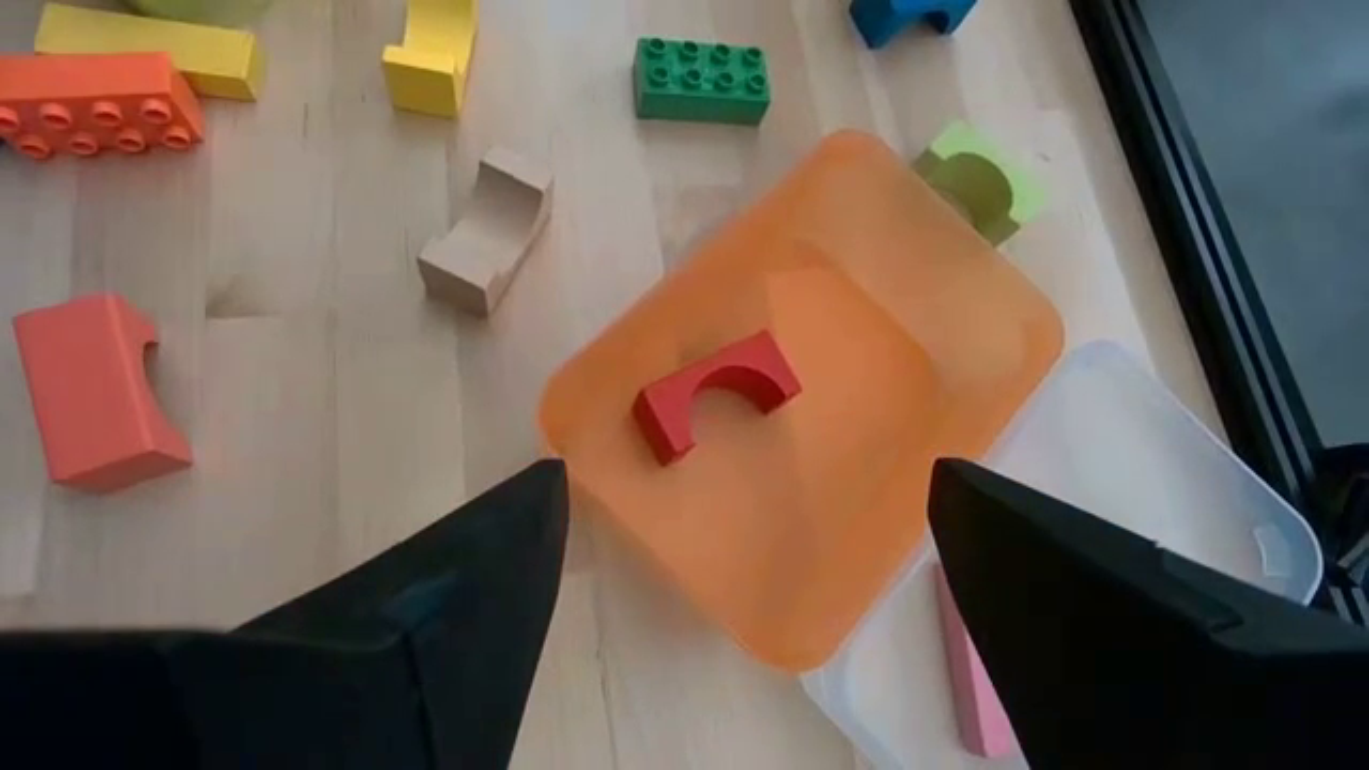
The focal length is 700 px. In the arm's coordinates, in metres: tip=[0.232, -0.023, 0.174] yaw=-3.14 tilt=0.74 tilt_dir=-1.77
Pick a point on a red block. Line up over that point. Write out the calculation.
Red block: at (112, 439)
Spot straight below the gripper: (628, 587)
Gap right in the image ≈ -0.176 m
Gap up in the image ≈ 0.040 m
Image right, in the arm's axes = (cos(yaw), sin(yaw)) = (cos(-3.14), sin(-3.14)) = (-1.000, -0.002)
Image up, in the arm's axes = (-sin(yaw), cos(yaw)) = (0.002, -1.000)
Move = gap right × image right + gap up × image up = -0.176 × (-1.000, -0.002) + 0.040 × (0.002, -1.000) = (0.176, -0.040) m
Goal = tip + move = (0.232, -0.023) + (0.176, -0.040) = (0.408, -0.063) m
Length of the move = √(0.176² + (-0.040)²) = 0.180 m
Lined up to begin with (within 0.02 m)? 0.180 ≥ 0.02, so no
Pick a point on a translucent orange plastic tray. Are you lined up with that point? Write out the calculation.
Translucent orange plastic tray: at (777, 522)
Spot straight below the gripper: (628, 587)
Gap right in the image ≈ 0.063 m
Gap up in the image ≈ 0.028 m
Image right, in the arm's axes = (cos(yaw), sin(yaw)) = (cos(-3.14), sin(-3.14)) = (-1.000, -0.002)
Image up, in the arm's axes = (-sin(yaw), cos(yaw)) = (0.002, -1.000)
Move = gap right × image right + gap up × image up = 0.063 × (-1.000, -0.002) + 0.028 × (0.002, -1.000) = (-0.063, -0.028) m
Goal = tip + move = (0.232, -0.023) + (-0.063, -0.028) = (0.169, -0.051) m
Length of the move = √((-0.063)² + (-0.028)²) = 0.069 m
Lined up (within 0.02 m)? 0.069 ≥ 0.02, so no
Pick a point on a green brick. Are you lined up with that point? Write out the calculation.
Green brick: at (700, 82)
Spot straight below the gripper: (628, 587)
Gap right in the image ≈ 0.023 m
Gap up in the image ≈ 0.230 m
Image right, in the arm's axes = (cos(yaw), sin(yaw)) = (cos(-3.14), sin(-3.14)) = (-1.000, -0.002)
Image up, in the arm's axes = (-sin(yaw), cos(yaw)) = (0.002, -1.000)
Move = gap right × image right + gap up × image up = 0.023 × (-1.000, -0.002) + 0.230 × (0.002, -1.000) = (-0.023, -0.230) m
Goal = tip + move = (0.232, -0.023) + (-0.023, -0.230) = (0.209, -0.253) m
Length of the move = √((-0.023)² + (-0.230)²) = 0.231 m
Lined up (within 0.02 m)? 0.231 ≥ 0.02, so no
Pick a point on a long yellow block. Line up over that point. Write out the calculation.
Long yellow block: at (217, 56)
Spot straight below the gripper: (628, 587)
Gap right in the image ≈ -0.183 m
Gap up in the image ≈ 0.207 m
Image right, in the arm's axes = (cos(yaw), sin(yaw)) = (cos(-3.14), sin(-3.14)) = (-1.000, -0.002)
Image up, in the arm's axes = (-sin(yaw), cos(yaw)) = (0.002, -1.000)
Move = gap right × image right + gap up × image up = -0.183 × (-1.000, -0.002) + 0.207 × (0.002, -1.000) = (0.183, -0.207) m
Goal = tip + move = (0.232, -0.023) + (0.183, -0.207) = (0.415, -0.230) m
Length of the move = √(0.183² + (-0.207)²) = 0.276 m
Lined up to begin with (within 0.02 m)? 0.276 ≥ 0.02, so no
